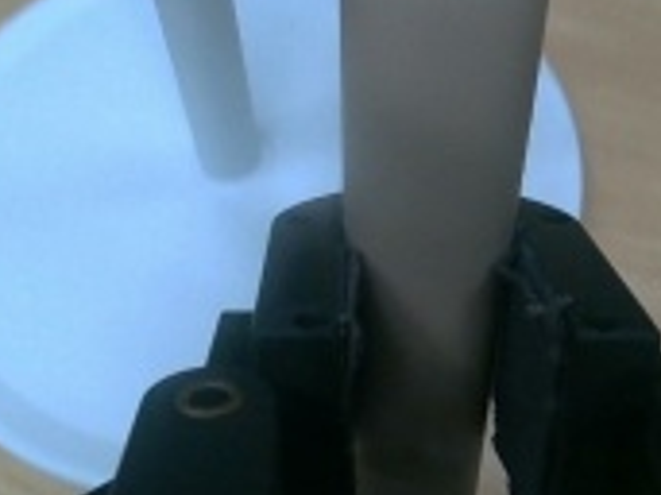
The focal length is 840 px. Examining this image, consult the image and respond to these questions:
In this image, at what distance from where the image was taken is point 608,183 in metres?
0.257

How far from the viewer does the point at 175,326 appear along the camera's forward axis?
0.763 ft

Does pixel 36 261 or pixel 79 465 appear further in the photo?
pixel 36 261

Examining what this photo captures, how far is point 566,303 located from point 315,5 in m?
0.231

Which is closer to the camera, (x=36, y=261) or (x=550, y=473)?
(x=550, y=473)

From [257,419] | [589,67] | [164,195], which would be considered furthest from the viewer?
[589,67]

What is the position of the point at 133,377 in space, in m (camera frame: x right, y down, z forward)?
(-0.053, 0.035, 0.225)

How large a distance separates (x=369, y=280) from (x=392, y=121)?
0.019 metres

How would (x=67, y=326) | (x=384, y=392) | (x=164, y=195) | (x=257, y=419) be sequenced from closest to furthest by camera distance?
(x=257, y=419)
(x=384, y=392)
(x=67, y=326)
(x=164, y=195)

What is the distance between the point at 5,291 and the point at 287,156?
91 mm

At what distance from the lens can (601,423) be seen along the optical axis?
0.250 ft

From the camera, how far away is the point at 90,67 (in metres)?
0.285

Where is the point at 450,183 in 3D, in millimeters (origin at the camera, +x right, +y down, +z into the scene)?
(11, -6, 79)

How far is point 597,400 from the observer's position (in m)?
0.075

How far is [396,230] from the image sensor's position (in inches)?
3.27

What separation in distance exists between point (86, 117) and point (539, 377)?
0.225 m

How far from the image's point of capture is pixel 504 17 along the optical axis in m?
0.070

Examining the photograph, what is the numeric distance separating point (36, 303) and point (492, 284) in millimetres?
182

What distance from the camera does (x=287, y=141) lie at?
0.853 ft

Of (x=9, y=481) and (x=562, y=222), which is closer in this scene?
(x=562, y=222)

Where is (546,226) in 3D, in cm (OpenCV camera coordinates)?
(2.4, -0.2, 9.3)

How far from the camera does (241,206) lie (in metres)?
0.251
